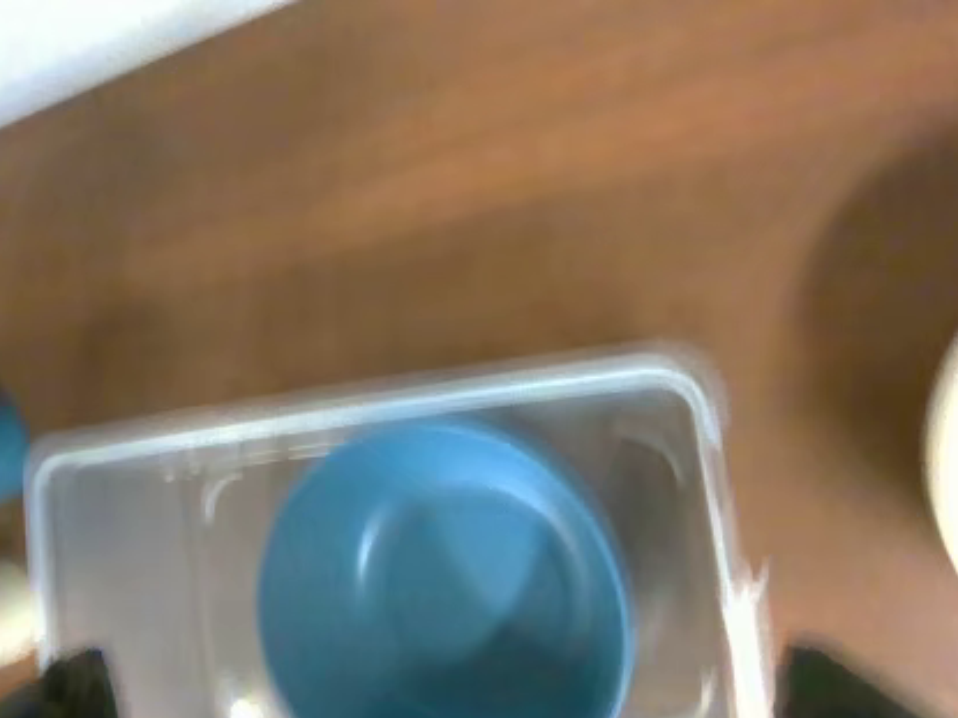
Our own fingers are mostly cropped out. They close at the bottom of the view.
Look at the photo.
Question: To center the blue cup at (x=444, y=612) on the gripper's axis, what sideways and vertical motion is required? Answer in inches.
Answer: 0.2 inches to the right, then 6.7 inches down

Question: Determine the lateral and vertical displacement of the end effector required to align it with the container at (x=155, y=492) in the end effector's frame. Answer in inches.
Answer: 6.2 inches to the left, then 5.7 inches down

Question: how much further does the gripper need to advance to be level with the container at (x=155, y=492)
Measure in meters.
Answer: 0.293 meters

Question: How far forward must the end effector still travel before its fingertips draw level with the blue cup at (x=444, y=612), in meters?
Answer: 0.221 meters

